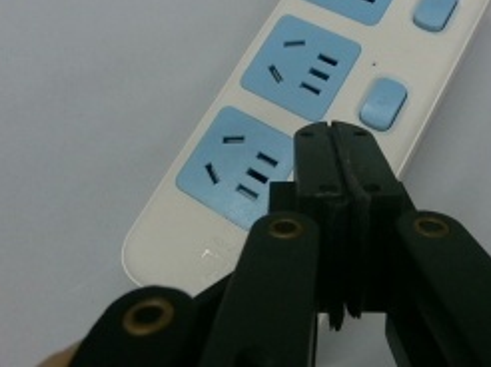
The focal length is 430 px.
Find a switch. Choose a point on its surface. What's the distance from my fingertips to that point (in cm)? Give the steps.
Where the fingertips would meet: pixel (332, 156), depth: about 11.4 cm
Switch: pixel (386, 100), depth: about 14.5 cm
Forward = object depth - fingertip depth = 14.5 - 11.4 = 3.1 cm
Right of the fingertips: about 2.1 cm
Down from the fingertips: about -1.7 cm
Total distance = sqrt(forward^2 + right^2 + down^2) = sqrt(3.1^2 + 2.1^2 + (-1.7)^2) = 4.1 cm
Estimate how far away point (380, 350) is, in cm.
14.8
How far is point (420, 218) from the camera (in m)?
0.074
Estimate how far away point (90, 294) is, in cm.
16.9
